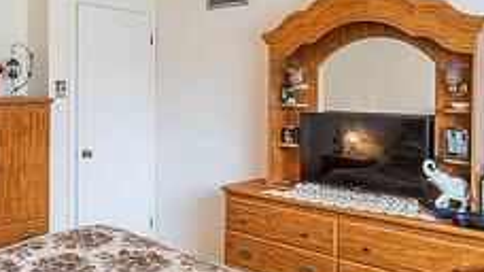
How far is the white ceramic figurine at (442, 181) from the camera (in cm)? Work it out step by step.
Endpoints: (430, 158), (448, 208)
Physical size ≈ 27.0 cm
Size in pixels = √((448 − 430)² + (208 − 158)²) = 53 px
Focal length ≈ 550 px
Distance = focal length × physical size ÷ size in pixels = 550 × 27.0 ÷ 53 = 280.2 cm
